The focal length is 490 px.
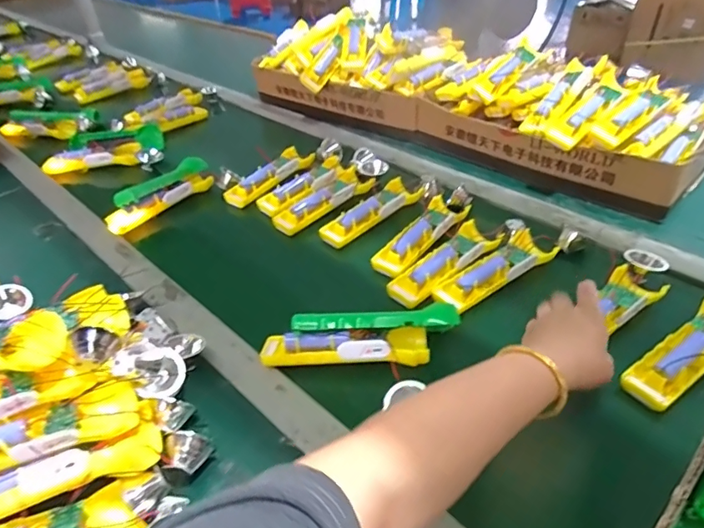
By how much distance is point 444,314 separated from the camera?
486 mm

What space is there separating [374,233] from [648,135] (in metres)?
0.377

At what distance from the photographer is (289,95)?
0.992m

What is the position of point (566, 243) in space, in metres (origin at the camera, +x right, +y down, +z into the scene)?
(0.265, -0.026, 0.605)

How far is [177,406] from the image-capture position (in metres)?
0.424

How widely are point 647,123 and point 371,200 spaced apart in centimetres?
37.7

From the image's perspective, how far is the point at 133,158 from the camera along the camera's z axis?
2.764 feet

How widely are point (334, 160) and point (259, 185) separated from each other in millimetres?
128

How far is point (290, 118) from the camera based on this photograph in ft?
3.208

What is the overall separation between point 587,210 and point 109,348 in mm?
619

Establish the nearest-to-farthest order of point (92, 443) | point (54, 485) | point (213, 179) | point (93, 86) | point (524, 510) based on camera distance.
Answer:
point (54, 485) → point (92, 443) → point (524, 510) → point (213, 179) → point (93, 86)

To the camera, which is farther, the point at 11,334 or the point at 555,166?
the point at 555,166

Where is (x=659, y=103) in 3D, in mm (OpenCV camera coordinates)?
(414, -217, 668)

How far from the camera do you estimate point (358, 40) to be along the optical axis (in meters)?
0.891

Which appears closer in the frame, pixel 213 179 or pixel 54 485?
pixel 54 485

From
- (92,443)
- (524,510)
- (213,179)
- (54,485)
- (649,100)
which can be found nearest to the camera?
(54,485)

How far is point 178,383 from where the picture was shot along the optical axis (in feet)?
1.438

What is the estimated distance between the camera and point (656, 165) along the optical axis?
0.620 metres

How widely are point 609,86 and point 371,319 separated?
1.694 feet

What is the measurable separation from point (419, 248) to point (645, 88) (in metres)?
0.395

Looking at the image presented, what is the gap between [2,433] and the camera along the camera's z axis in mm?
375

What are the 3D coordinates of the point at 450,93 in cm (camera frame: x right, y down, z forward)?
(15.8, -27.3, 78.9)

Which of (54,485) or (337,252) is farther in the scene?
(337,252)
